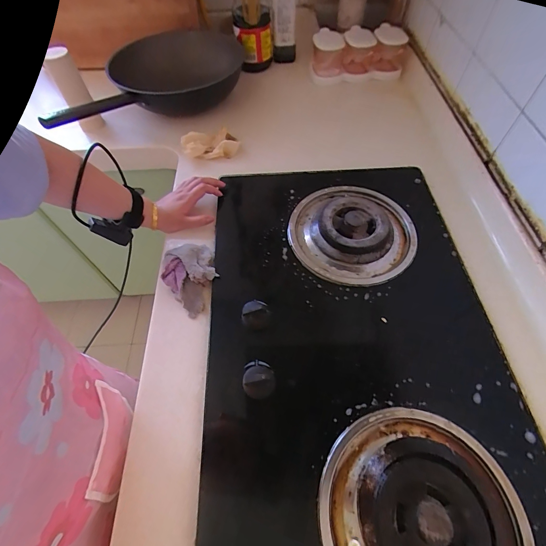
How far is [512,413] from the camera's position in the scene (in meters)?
0.394

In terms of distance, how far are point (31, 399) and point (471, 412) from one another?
48.0cm

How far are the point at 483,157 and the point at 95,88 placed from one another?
109.1 cm

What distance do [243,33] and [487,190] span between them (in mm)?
729

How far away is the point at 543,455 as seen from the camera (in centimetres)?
37.3

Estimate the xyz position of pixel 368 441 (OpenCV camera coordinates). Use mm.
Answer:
(119, 208, 381)

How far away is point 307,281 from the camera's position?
0.505m

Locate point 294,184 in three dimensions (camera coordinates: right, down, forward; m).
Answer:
(0.044, -0.182, 0.633)

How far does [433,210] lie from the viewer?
60.6cm

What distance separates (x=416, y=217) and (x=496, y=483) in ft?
1.385

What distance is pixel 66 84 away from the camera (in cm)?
67.5

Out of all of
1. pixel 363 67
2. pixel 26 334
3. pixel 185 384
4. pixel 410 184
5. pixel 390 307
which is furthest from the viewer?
pixel 363 67

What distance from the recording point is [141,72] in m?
0.874

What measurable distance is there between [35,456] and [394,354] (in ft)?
1.365

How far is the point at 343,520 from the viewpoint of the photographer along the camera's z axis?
34.2cm

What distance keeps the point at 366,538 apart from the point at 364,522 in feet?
0.044

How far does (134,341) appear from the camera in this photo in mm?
1428

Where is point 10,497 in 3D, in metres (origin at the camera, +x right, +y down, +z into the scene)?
(-0.193, 0.165, 0.227)

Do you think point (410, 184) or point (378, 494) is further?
point (410, 184)

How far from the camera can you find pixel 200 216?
0.561m

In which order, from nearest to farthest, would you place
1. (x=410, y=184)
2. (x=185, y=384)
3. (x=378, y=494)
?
1. (x=378, y=494)
2. (x=185, y=384)
3. (x=410, y=184)

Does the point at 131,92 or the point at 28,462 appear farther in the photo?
the point at 131,92

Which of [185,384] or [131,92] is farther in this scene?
[131,92]
